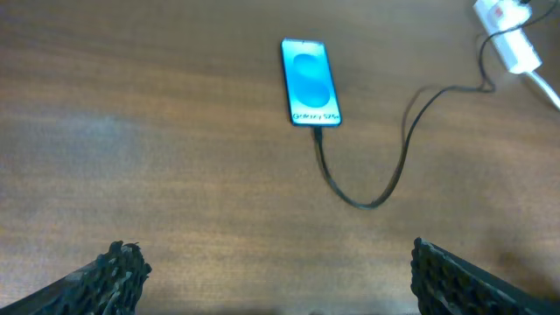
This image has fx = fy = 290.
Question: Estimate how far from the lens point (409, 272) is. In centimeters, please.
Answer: 34.8

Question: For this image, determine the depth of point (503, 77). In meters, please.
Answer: 0.567

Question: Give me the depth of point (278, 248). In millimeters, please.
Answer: 324

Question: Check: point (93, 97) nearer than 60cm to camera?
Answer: Yes

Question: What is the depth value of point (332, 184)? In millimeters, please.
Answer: 371

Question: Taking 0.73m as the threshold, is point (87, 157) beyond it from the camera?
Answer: No

